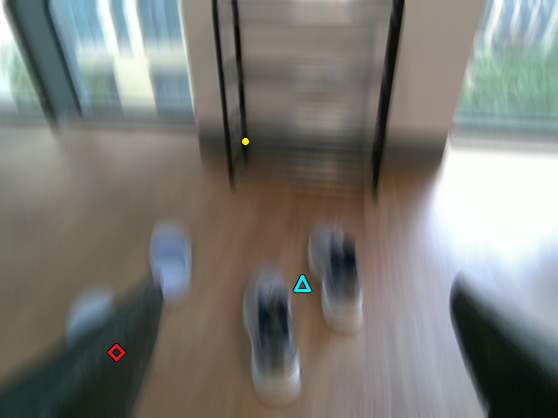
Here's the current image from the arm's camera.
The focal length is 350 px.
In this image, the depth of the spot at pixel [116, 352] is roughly 0.07 m.
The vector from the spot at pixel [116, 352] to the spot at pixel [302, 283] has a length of 0.77 m.
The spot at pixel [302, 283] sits 0.83 m from the camera.
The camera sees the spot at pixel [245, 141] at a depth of 1.44 m.
